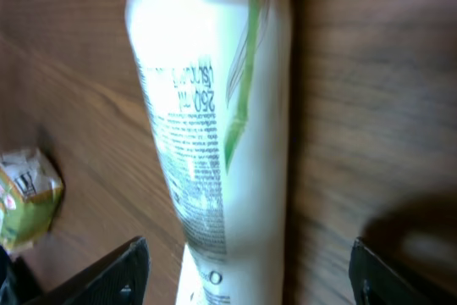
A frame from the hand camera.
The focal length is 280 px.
Input: which way does the green packet need to move to get to the white Pantene tube? left or right?
Output: right
Input: Does moving the gripper forward 96 millimetres result in the fingertips stopping short of the green packet? (yes/no)
Output: yes
Input: i need to know: does the white Pantene tube go farther from the camera or closer to the camera when it's moved to the green packet?
Output: farther
